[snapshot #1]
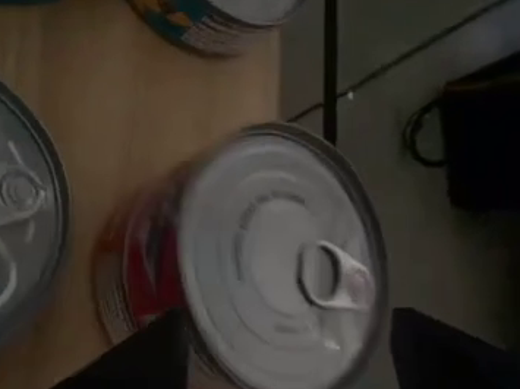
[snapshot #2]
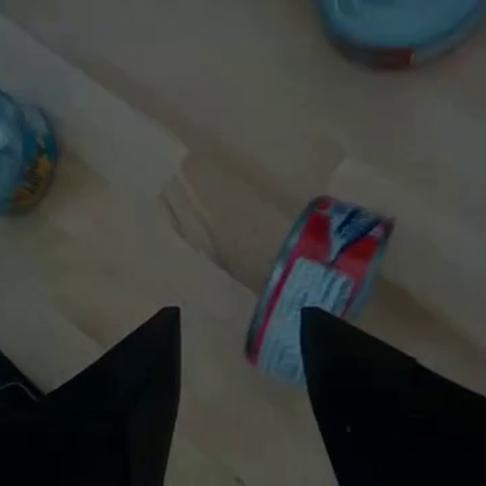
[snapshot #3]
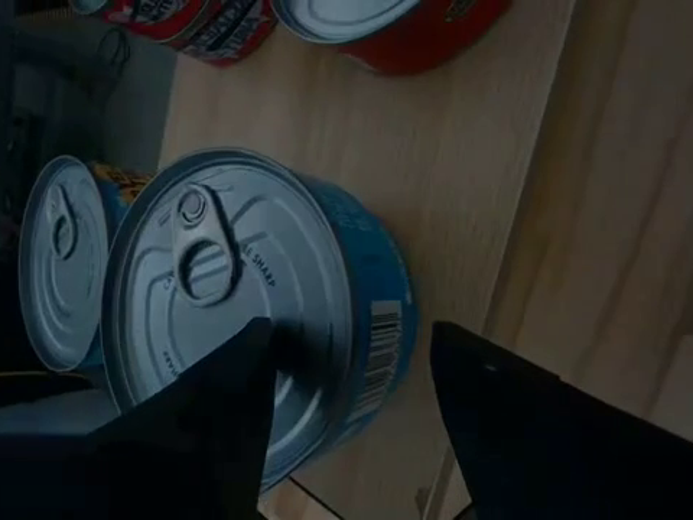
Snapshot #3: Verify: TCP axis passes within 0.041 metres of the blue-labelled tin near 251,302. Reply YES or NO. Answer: YES
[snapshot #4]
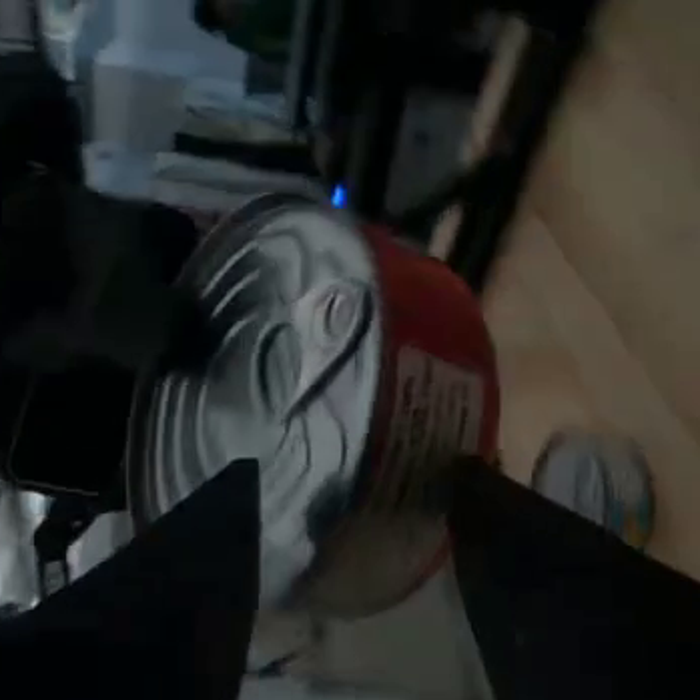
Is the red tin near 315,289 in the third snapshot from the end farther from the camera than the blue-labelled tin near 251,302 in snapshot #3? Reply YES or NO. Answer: YES
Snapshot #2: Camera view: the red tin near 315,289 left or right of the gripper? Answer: right
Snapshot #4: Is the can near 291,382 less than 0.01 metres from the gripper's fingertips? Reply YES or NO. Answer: NO
